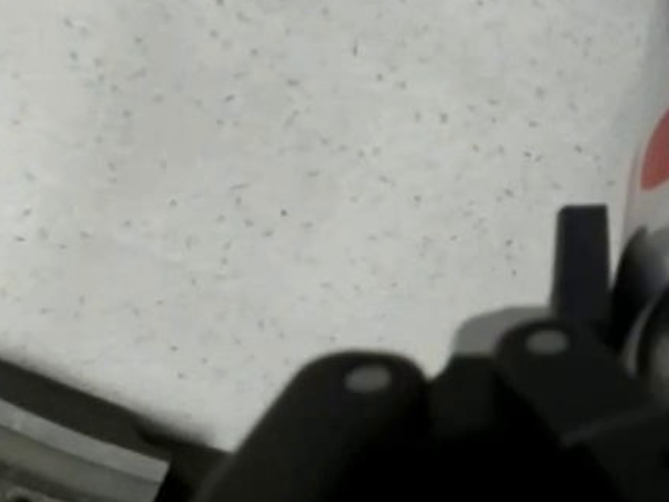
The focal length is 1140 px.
* **depth reading for point x=156, y=228 (mm):** 383
* **est. distance point x=156, y=228 to point x=53, y=407 (mm):** 82
* **3D distance between point x=621, y=89 and point x=64, y=21 (mm):** 156
* **camera-to-point x=53, y=407 distance (mm):** 425
* **point x=582, y=409 depth from viewpoint (mm):** 105
* **point x=375, y=134 to point x=582, y=409 dist (mm):** 244
